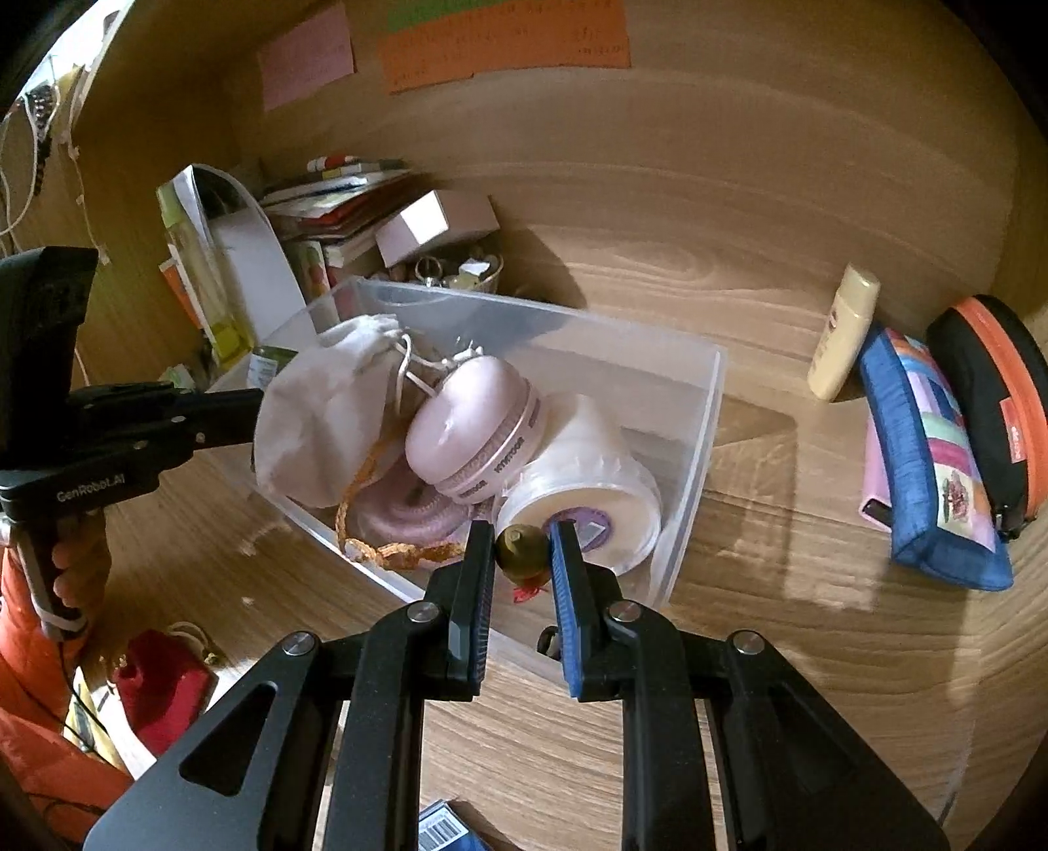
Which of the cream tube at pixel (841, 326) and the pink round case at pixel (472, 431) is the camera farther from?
the cream tube
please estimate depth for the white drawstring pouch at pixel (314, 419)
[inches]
5.8 in
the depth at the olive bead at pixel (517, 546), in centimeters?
11.5 cm
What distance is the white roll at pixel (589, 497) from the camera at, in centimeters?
14.1 cm
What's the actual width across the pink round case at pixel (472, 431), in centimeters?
4.4 cm
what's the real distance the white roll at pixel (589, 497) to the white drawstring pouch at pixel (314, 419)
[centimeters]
11.1 cm
